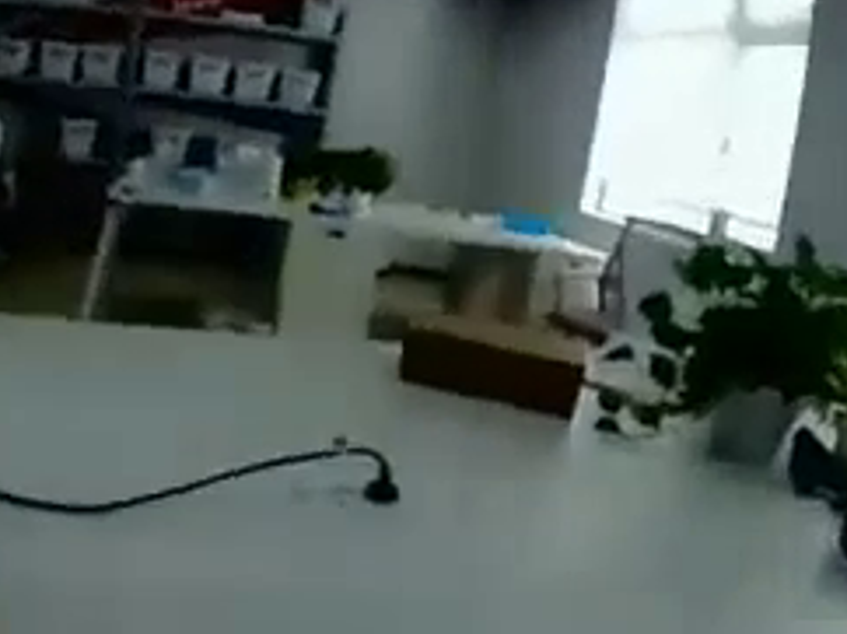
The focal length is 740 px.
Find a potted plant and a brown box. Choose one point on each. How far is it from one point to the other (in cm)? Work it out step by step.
Potted plant: pixel (775, 338), depth ≈ 106.1 cm
Brown box: pixel (523, 366), depth ≈ 116.6 cm
Gap in the image plane ≈ 39.0 cm
Depth gap = 116.6 - 106.1 = 10.5 cm
Straight-line distance = √(gap in the image plane² + depth gap²) = √(39.0² + 10.5²) = 40.4 cm
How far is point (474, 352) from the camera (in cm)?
118.2
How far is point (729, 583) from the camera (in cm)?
71.9
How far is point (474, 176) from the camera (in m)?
6.329
